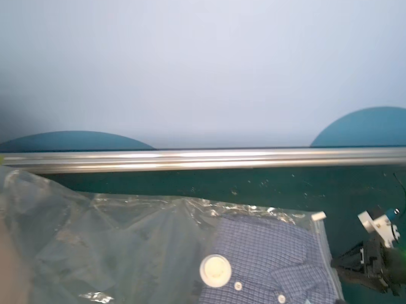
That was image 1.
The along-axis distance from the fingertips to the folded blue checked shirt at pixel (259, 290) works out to 22.9 centimetres.
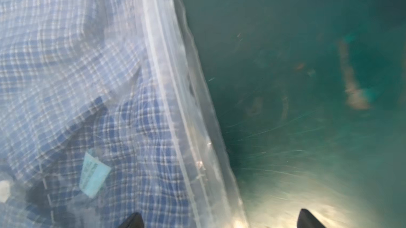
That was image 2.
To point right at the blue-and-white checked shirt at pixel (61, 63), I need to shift 13.4 centimetres to the left and 4.6 centimetres up.
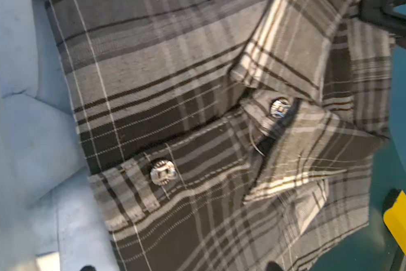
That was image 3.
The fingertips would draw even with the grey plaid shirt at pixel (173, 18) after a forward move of 8.6 centimetres.
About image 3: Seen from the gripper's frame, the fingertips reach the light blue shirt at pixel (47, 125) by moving 6.8 centimetres to the left, 1.3 centimetres up and 5.7 centimetres forward.
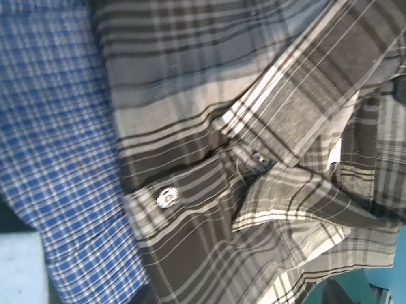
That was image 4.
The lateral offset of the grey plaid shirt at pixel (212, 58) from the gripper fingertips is 1.5 centimetres to the left.
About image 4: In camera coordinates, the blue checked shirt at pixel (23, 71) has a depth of 14.4 centimetres.
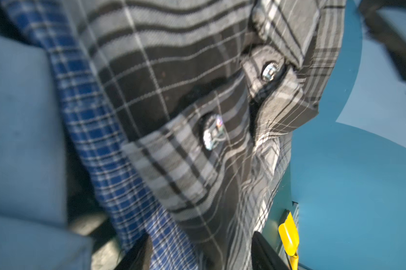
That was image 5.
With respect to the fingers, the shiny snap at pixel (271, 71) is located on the right.
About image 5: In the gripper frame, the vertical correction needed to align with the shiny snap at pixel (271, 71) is 7.5 centimetres up.
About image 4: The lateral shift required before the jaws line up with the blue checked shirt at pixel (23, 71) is 11.5 centimetres to the left.
